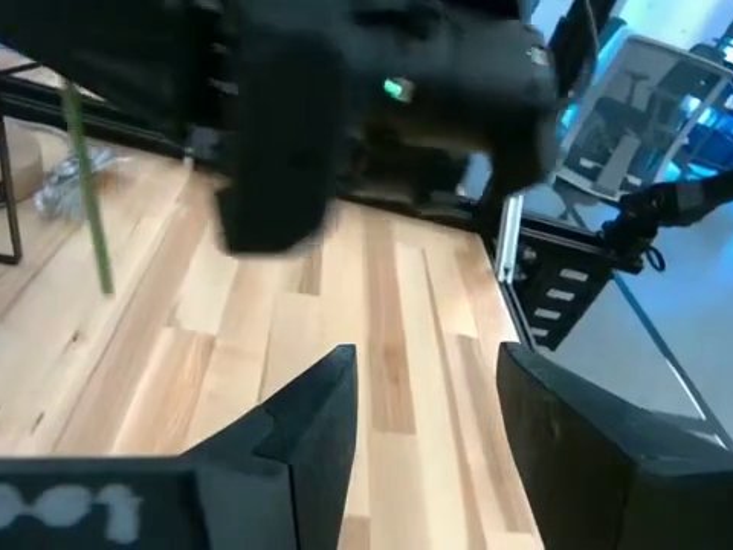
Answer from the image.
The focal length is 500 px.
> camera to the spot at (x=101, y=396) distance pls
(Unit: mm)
360
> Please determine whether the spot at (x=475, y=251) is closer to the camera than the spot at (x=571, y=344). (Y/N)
Y
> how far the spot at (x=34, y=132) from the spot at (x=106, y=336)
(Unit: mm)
331
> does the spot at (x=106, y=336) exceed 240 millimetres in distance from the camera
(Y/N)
Y
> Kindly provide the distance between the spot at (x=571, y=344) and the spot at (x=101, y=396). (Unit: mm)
2007
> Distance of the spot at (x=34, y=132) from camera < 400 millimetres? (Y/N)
N
